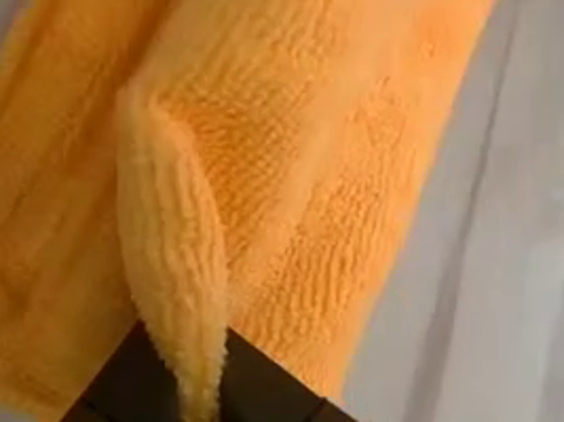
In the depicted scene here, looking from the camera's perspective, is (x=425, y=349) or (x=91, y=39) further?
(x=425, y=349)

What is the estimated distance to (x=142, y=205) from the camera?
0.293 ft

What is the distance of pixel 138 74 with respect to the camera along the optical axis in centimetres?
9.9

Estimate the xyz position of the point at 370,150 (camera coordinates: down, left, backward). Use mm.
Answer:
(-10, -14, -124)

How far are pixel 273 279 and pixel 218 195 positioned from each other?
0.063 ft

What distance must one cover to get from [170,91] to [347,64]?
31 millimetres

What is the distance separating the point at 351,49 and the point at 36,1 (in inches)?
2.08

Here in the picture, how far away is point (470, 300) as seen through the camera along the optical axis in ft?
0.651

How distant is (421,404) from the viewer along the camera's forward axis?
0.618ft

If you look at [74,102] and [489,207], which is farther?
[489,207]

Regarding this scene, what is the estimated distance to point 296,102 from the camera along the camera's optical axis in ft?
0.347

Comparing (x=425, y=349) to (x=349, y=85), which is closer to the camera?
(x=349, y=85)

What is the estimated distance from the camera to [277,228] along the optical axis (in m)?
0.108

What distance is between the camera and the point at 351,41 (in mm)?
114

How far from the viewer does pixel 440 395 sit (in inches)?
7.61

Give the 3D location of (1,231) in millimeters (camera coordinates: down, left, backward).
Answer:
(3, 44, -103)

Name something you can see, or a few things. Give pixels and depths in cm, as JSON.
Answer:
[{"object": "orange towel", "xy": [303, 91], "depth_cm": 10.6}]

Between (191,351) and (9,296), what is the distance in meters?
0.035
